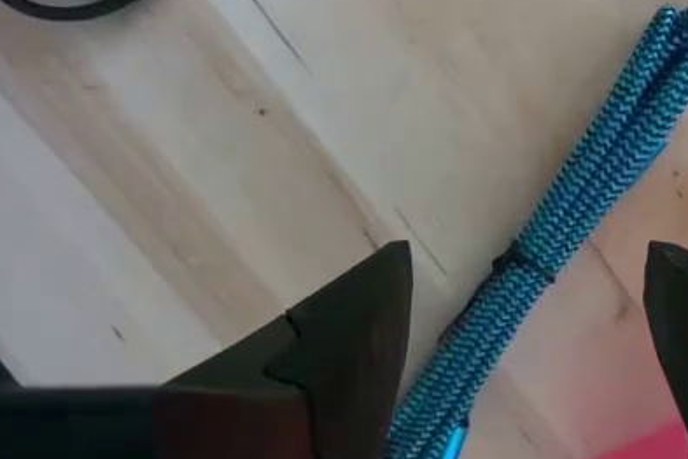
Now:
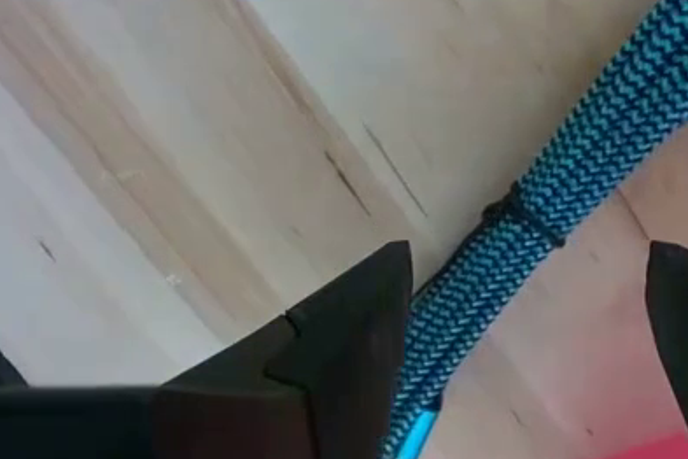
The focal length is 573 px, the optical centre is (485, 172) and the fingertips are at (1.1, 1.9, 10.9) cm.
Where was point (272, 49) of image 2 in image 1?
[322, 155]
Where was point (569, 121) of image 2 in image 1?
[550, 191]
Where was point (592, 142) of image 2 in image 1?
[569, 203]
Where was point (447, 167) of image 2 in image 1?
[459, 234]
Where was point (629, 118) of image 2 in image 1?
[593, 184]
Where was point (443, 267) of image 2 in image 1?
[463, 310]
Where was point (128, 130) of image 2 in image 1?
[199, 225]
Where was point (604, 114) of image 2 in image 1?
[575, 183]
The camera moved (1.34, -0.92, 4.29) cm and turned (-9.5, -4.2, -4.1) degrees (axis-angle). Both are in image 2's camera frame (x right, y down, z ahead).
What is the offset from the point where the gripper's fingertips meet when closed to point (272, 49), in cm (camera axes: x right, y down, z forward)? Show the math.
Same point in image 1: (322, 155)
Lens distortion: small
Corrected for the turn = (322, 155) rotated by (9.5, 4.2, 4.1) degrees = (369, 50)
Shift in x = 369 - 272 = 97 px
Pixels from centre = 369 - 485 = -116 px
Depth = (focal length * move right - pixels from centre * move ahead) / shift = (573 * 1.34 - (-116) * 4.29) / 97 = (767.82 - (-497.64)) / 97 = 1265.46 / 97 = 13.0 cm
Right of the camera = (x - centre x) * depth / focal length = (272 - 485) * 13.0 / 573 = -4.8 cm
Down from the camera = (y - centre y) * depth / focal length = (49 - 172) * 13.0 / 573 = -2.8 cm
From the fingertips = (right, down, depth) - fingertips = (-4.8, -2.8, 13.0) - (1.1, 1.9, 10.9) = (-5.9, -4.7, 2.1) cm
Between the fingers? no
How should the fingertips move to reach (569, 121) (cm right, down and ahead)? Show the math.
Same point in image 1: (550, 191)
Lens distortion: small
Corrected for the turn = (550, 191) rotated by (9.5, 4.2, 4.1) degrees = (596, 101)
Shift in x = 596 - 569 = 27 px
Pixels from centre = 596 - 485 = 111 px
Depth = (focal length * move right - pixels from centre * move ahead) / shift = (573 * 1.34 - 111 * 4.29) / 27 = (767.82 - 476.19) / 27 = 291.63 / 27 = 10.8 cm
Right of the camera = (x - centre x) * depth / focal length = (569 - 485) * 10.8 / 573 = 1.6 cm
Down from the camera = (y - centre y) * depth / focal length = (121 - 172) * 10.8 / 573 = -1.0 cm
From the fingertips = (right, down, depth) - fingertips = (1.6, -1.0, 10.8) - (1.1, 1.9, 10.9) = (0.5, -2.9, -0.1) cm
Between the fingers? no
